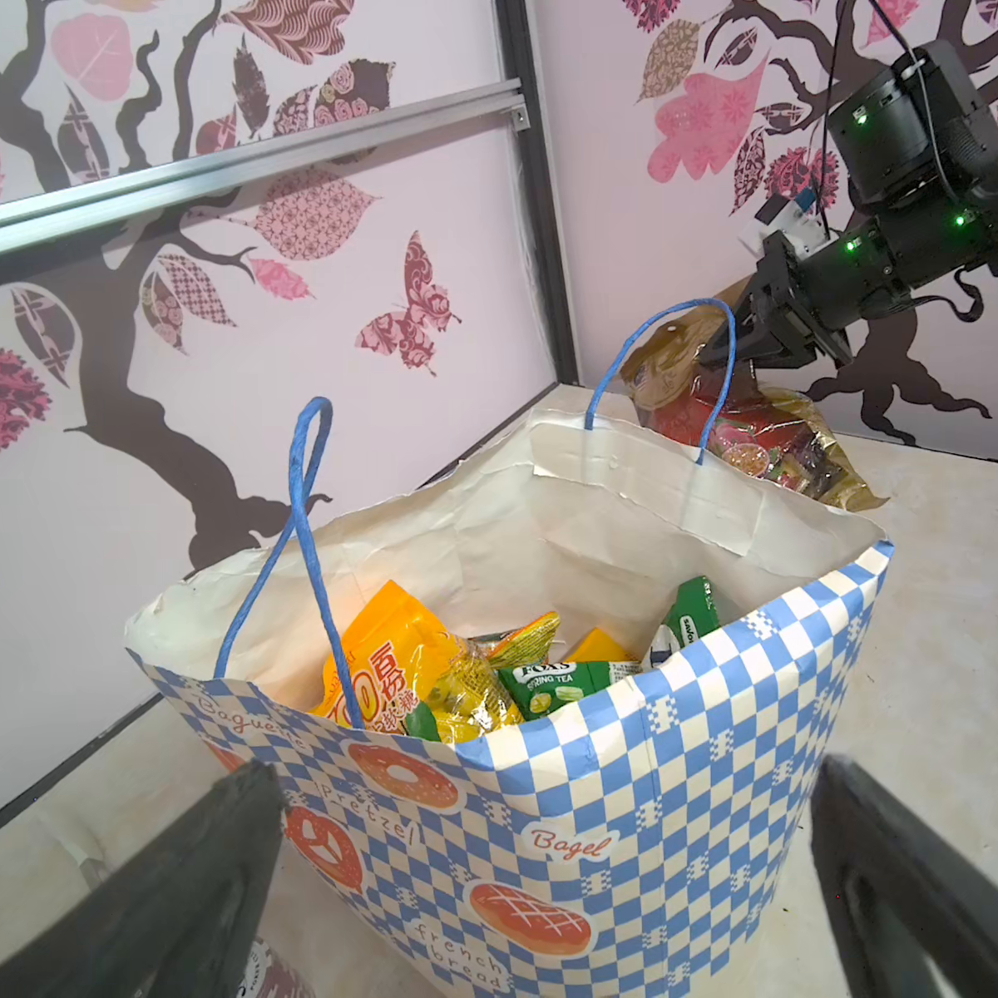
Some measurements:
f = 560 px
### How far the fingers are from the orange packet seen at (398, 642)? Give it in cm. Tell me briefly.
25.7 centimetres in a straight line.

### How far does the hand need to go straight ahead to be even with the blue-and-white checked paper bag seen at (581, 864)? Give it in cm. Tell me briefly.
That'd be 5.9 centimetres.

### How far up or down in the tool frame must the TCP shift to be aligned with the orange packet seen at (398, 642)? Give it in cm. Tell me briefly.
Move the gripper 14.5 centimetres down.

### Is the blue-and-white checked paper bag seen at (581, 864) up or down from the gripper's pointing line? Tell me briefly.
It's down.

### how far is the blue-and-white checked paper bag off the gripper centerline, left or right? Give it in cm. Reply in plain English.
For the blue-and-white checked paper bag: 1.7 centimetres to the right.

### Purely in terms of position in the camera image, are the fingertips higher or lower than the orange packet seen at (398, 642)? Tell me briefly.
The fingertips are lower in the camera image.

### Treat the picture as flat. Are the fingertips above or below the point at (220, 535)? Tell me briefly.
The fingertips appear below the point at (220, 535) in the picture.

